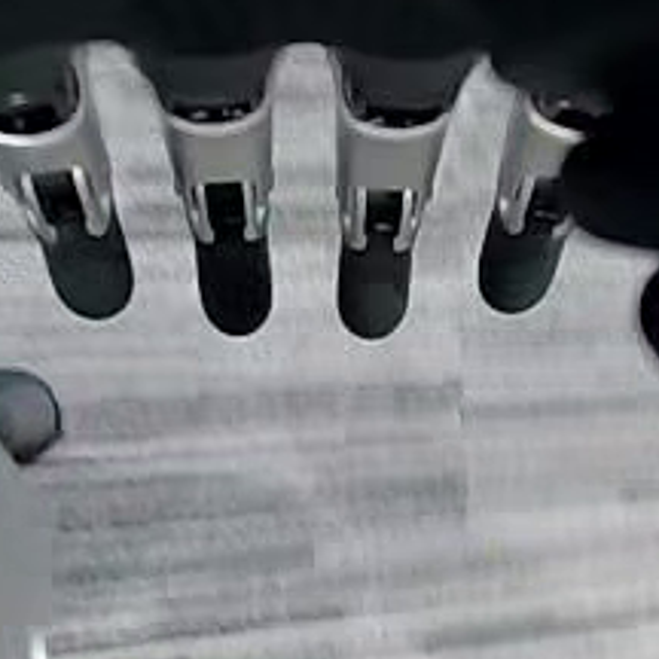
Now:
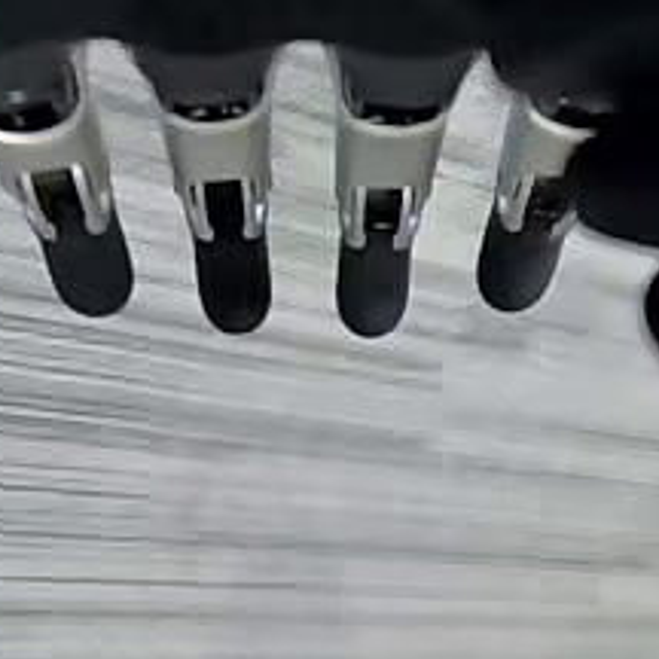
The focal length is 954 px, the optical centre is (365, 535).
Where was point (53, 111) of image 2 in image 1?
on the gripper
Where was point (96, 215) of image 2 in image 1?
on the gripper
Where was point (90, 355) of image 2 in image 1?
hidden
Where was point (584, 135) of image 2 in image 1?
on the gripper
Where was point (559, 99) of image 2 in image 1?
on the gripper
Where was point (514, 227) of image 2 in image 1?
on the gripper
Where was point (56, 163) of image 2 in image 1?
on the gripper
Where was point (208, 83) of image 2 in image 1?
on the gripper
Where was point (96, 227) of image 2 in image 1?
on the gripper
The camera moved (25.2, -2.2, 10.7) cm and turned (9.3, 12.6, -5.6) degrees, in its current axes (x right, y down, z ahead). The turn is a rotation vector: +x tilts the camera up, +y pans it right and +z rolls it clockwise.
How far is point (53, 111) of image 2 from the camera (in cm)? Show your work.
Same point in image 1: it moves with the camera, so can't triangulate
Depth ~ 10.8 cm
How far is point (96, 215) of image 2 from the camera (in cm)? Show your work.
Same point in image 1: it moves with the camera, so can't triangulate
Depth ~ 15.1 cm
